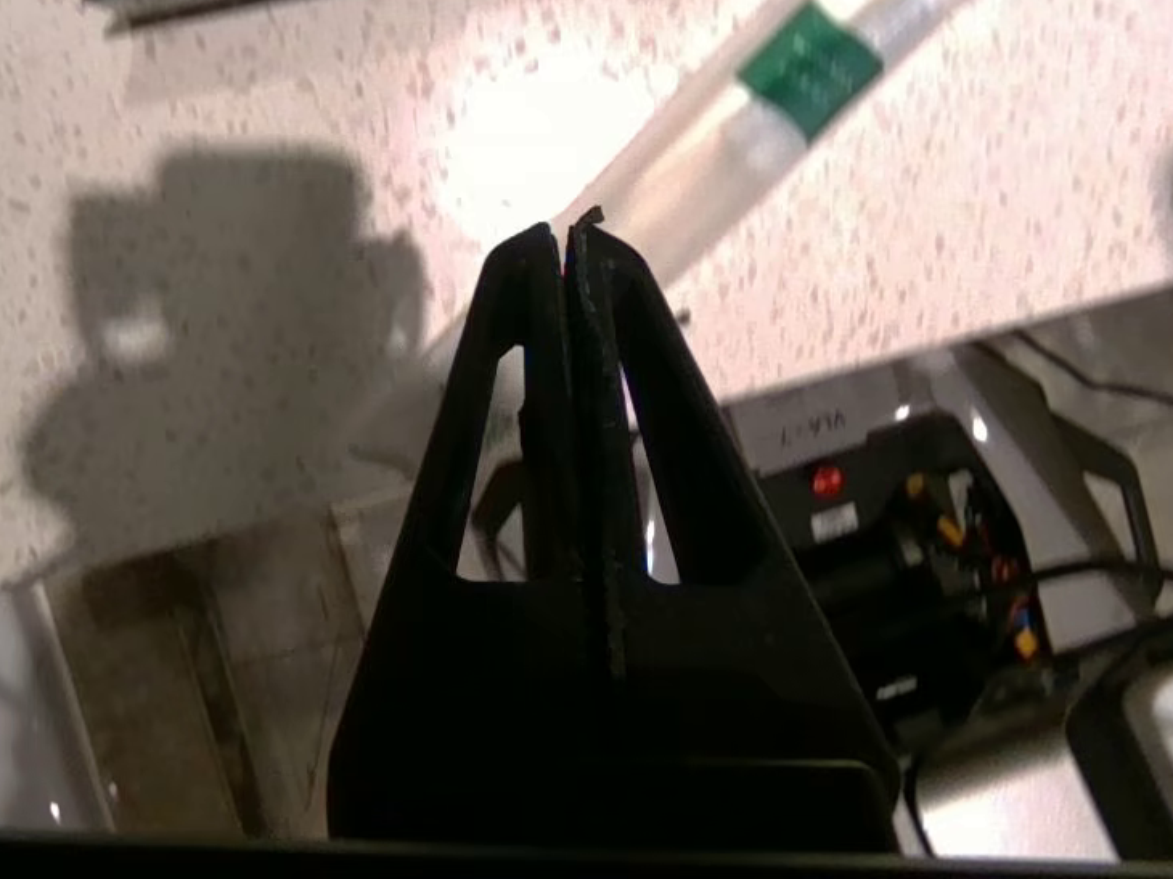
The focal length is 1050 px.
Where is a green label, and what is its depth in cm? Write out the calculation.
Location: (813, 65)
Endpoints: (776, 107), (847, 32)
Size in pixels = √((847 − 776)² + (107 − 32)²) = 103 px
Actual size ≈ 2.6 cm
Depth = focal length × actual size / size in pixels = 1050 × 2.6 / 103 = 26.5 cm
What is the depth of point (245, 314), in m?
0.27
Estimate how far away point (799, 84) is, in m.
0.26
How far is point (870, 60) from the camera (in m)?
0.26
